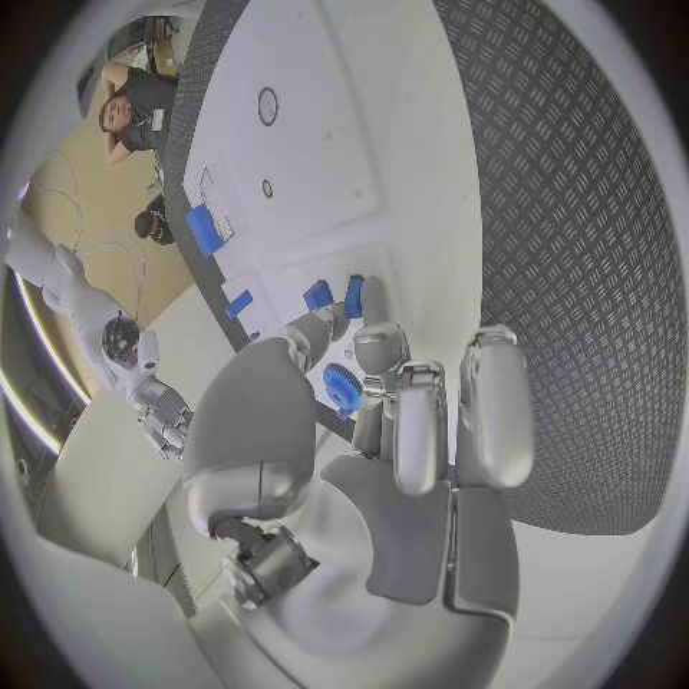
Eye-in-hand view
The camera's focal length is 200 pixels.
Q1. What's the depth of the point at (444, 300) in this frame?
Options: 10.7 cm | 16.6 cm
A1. 10.7 cm

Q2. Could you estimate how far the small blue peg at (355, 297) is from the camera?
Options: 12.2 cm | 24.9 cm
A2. 12.2 cm

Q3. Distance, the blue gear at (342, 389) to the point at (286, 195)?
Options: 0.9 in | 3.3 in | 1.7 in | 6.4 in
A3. 6.4 in

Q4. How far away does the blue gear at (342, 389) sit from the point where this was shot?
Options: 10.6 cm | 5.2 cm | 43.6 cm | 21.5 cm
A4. 21.5 cm

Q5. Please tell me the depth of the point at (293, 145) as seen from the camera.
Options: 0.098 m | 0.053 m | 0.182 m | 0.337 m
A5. 0.098 m

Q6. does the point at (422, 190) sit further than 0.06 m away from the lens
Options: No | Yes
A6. Yes

